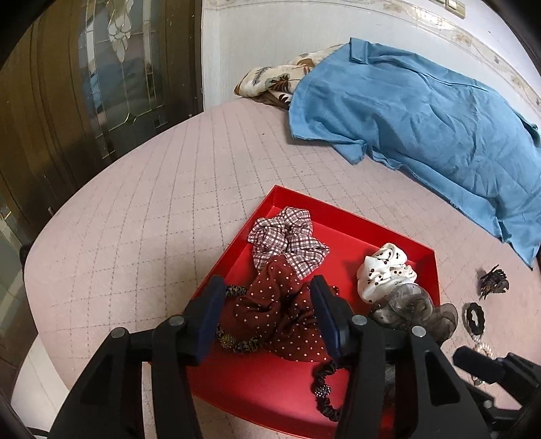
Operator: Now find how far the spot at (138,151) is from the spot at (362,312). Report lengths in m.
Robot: ~0.533 m
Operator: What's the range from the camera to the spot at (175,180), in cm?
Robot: Maybe 31.7 cm.
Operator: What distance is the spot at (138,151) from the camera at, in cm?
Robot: Estimated at 40.1 cm.
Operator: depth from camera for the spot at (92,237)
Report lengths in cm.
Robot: 22.0 cm.
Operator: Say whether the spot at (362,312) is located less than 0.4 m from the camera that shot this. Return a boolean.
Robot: true
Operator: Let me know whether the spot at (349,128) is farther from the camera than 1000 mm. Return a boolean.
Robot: false
